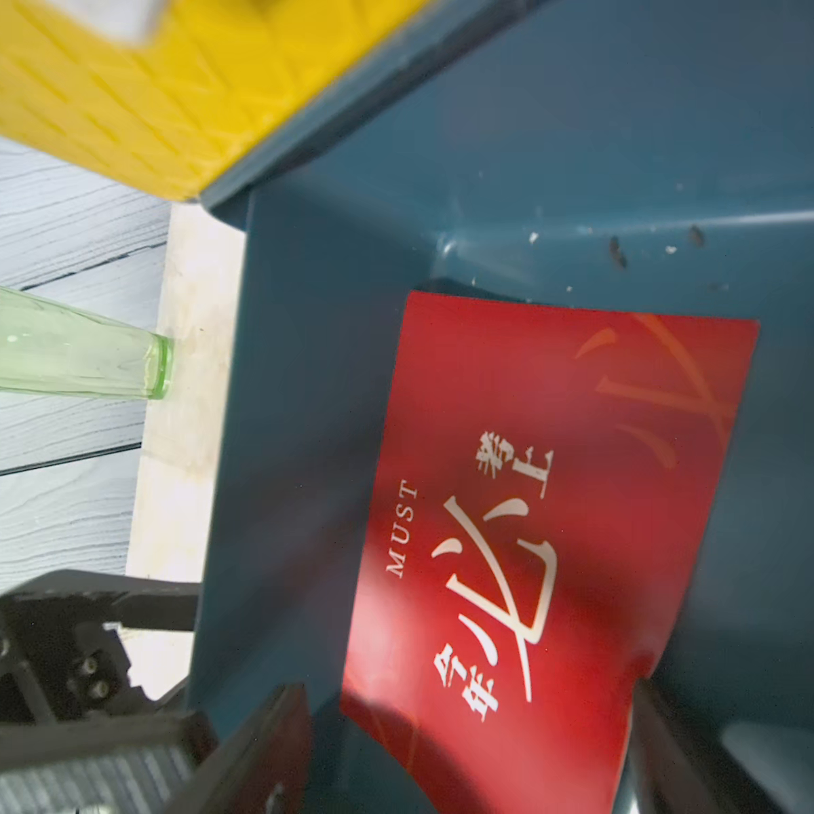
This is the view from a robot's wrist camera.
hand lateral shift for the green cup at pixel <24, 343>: 34.9 cm left
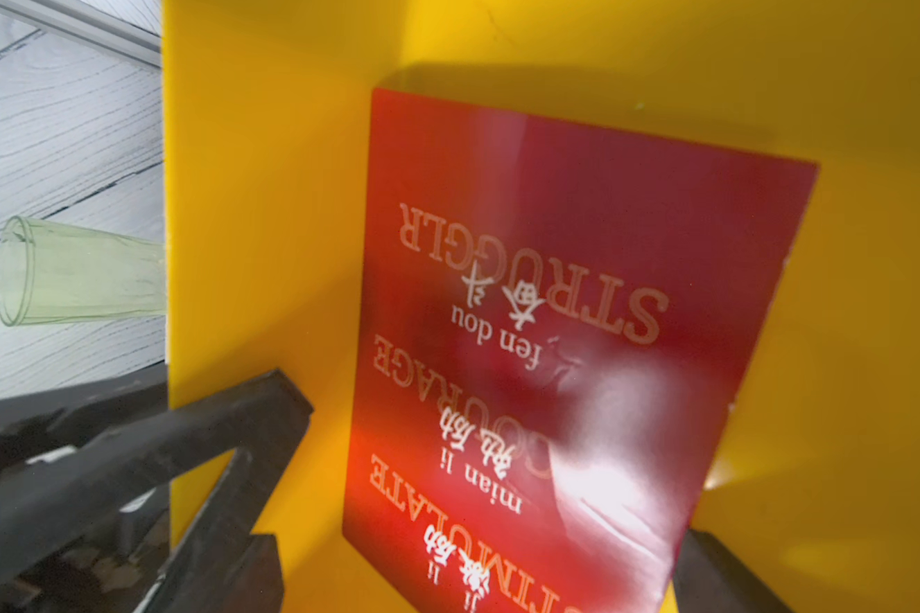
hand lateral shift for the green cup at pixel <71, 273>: 33.1 cm left
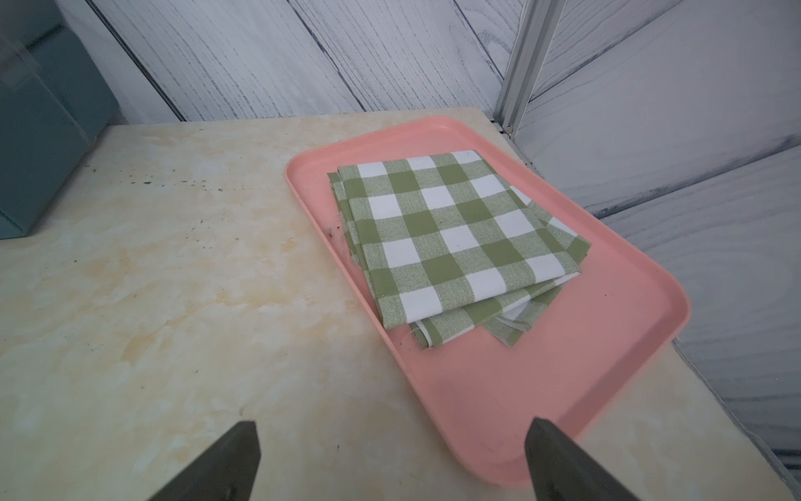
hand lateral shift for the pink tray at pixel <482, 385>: 5.0 cm right
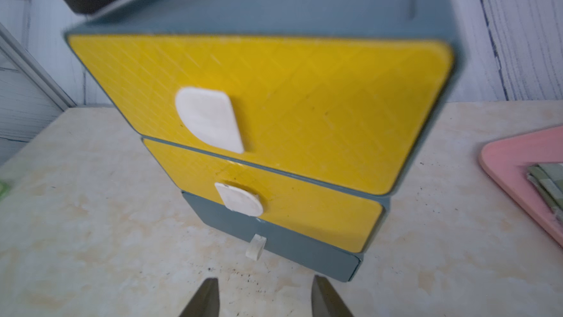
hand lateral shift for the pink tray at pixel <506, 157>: 30.2 cm right
